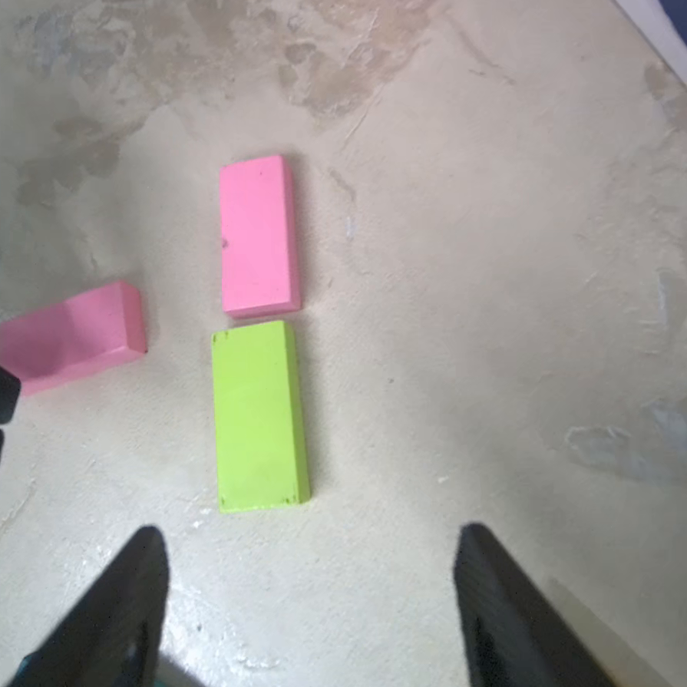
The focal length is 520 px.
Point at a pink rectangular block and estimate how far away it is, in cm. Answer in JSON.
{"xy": [255, 190], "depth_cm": 21.4}
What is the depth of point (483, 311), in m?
0.194
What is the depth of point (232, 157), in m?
0.240
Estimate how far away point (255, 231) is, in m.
0.208
